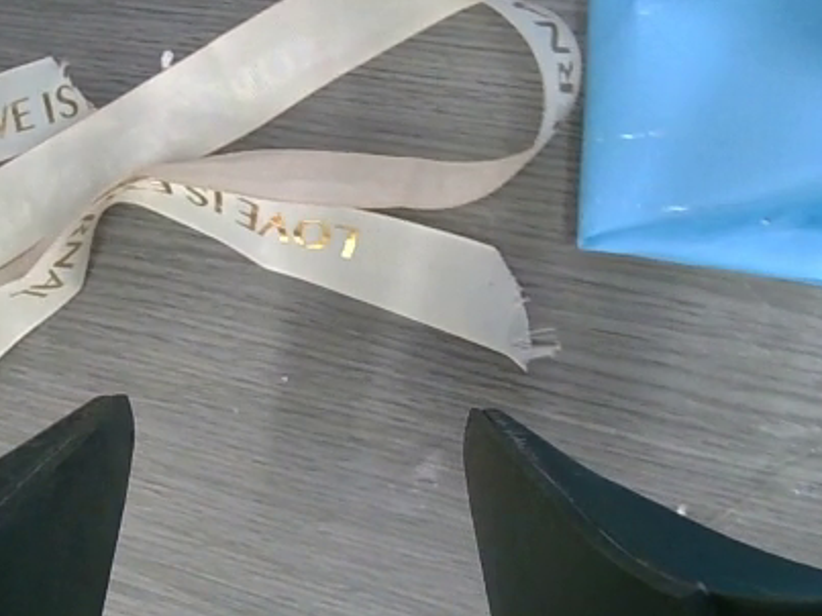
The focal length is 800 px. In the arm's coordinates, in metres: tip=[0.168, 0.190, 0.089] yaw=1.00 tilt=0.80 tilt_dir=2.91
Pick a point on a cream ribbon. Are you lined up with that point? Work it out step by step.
Cream ribbon: pixel (9, 243)
Where the gripper would land if lowered straight down: (388, 366)
Offset right in the picture ≈ -0.120 m
Offset up in the picture ≈ 0.032 m
Picture right, in the arm's axes = (cos(yaw), sin(yaw)) = (cos(1.00), sin(1.00)) = (0.540, 0.841)
Picture up, in the arm's axes = (-sin(yaw), cos(yaw)) = (-0.841, 0.540)
Move = offset right · picture right + offset up · picture up = -0.120 · (0.540, 0.841) + 0.032 · (-0.841, 0.540) = (-0.092, -0.084) m
New position = tip + move = (0.168, 0.190) + (-0.092, -0.084) = (0.076, 0.106) m
Length of the move = √((-0.092)² + (-0.084)²) = 0.125 m
Lined up (within 0.02 m)? 0.125 ≥ 0.02, so no
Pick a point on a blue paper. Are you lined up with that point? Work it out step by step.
Blue paper: pixel (776, 19)
Where the gripper would land if lowered straight down: (388, 366)
Offset right in the picture ≈ 0.084 m
Offset up in the picture ≈ 0.079 m
Picture right, in the arm's axes = (cos(yaw), sin(yaw)) = (cos(1.00), sin(1.00)) = (0.540, 0.841)
Picture up, in the arm's axes = (-sin(yaw), cos(yaw)) = (-0.841, 0.540)
Move = offset right · picture right + offset up · picture up = 0.084 · (0.540, 0.841) + 0.079 · (-0.841, 0.540) = (-0.021, 0.113) m
New position = tip + move = (0.168, 0.190) + (-0.021, 0.113) = (0.147, 0.303) m
Length of the move = √((-0.021)² + 0.113²) = 0.115 m
Lined up (within 0.02 m)? 0.115 ≥ 0.02, so no
